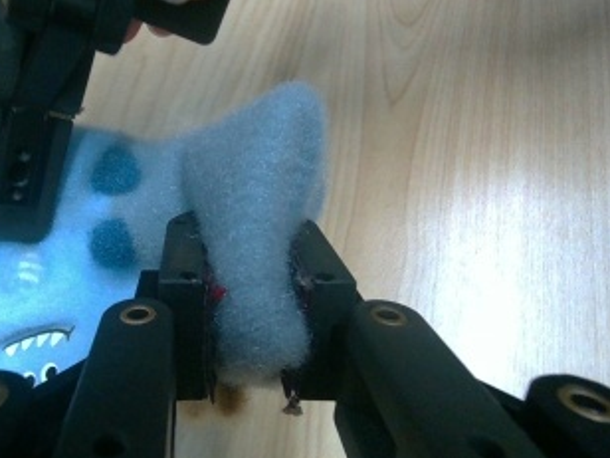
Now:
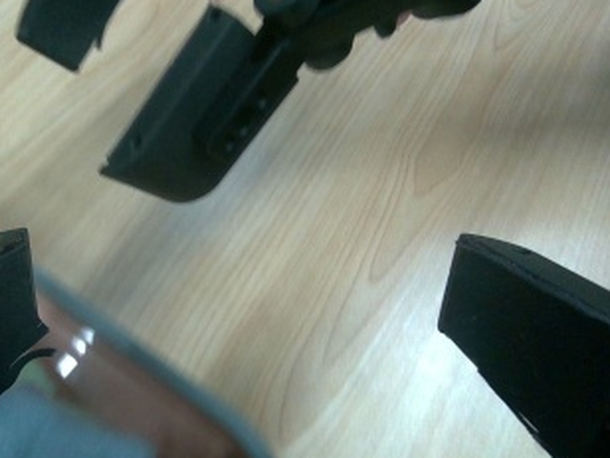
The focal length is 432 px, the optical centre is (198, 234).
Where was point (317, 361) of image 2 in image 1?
out of view
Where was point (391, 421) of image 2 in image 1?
out of view
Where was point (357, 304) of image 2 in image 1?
out of view
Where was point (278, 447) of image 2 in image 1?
out of view
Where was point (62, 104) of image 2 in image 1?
out of view
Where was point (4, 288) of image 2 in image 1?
on the gripper
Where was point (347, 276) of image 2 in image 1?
out of view
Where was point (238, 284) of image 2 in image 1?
out of view
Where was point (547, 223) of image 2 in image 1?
hidden
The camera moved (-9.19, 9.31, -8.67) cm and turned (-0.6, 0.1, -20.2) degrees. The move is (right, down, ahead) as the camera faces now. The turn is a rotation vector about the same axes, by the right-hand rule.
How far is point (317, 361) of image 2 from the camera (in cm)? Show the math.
Same point in image 1: out of view, so can't triangulate
Depth ≈ 20.1 cm
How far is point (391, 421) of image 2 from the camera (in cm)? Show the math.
Same point in image 1: out of view, so can't triangulate
Depth ≈ 18.8 cm
